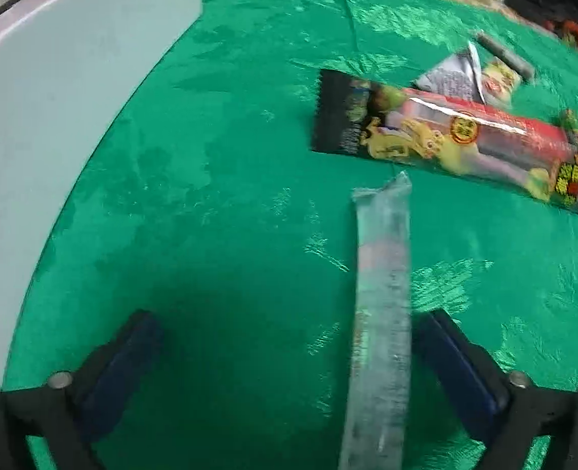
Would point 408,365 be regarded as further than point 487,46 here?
No

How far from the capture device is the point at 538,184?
0.459ft

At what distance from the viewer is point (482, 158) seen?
143 mm

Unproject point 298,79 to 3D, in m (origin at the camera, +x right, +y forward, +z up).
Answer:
(0.007, 0.202, 0.110)

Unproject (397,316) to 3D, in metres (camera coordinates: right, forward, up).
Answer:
(0.041, 0.110, -0.031)

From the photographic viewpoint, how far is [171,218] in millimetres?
142

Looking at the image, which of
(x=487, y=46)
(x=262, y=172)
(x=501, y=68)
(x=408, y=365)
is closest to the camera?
(x=408, y=365)

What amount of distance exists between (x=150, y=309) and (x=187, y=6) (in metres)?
0.306

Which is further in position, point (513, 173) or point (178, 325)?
point (513, 173)

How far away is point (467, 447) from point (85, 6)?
291 millimetres

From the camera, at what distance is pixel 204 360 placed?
0.356 feet

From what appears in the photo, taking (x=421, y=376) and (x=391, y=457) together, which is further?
(x=421, y=376)

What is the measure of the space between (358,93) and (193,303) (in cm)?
12.6

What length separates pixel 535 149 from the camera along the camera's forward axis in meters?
0.132

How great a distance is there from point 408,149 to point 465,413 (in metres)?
0.128

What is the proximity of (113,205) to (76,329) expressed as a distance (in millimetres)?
68

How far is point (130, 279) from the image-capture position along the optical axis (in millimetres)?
125

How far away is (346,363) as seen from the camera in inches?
4.27

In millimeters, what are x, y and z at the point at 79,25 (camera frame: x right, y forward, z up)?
(-122, 119, 120)

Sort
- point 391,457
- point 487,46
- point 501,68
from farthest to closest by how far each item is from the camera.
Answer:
point 487,46, point 501,68, point 391,457

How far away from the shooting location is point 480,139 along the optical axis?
0.138 meters

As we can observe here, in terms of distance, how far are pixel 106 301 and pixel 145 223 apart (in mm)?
43

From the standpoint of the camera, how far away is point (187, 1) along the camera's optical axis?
0.806 ft
